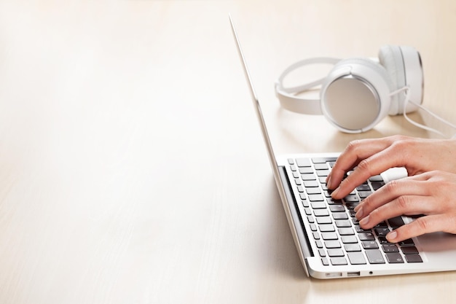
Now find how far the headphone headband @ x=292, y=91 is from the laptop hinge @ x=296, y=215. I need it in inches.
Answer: ~12.5 inches
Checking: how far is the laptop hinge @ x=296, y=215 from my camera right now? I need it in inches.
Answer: ~42.4 inches
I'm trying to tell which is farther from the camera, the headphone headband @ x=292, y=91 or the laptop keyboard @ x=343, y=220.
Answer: the headphone headband
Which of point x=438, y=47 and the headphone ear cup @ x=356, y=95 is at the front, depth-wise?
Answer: the headphone ear cup @ x=356, y=95
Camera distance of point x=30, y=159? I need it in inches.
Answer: ~46.9 inches
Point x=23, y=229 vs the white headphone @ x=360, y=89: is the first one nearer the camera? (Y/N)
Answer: Y
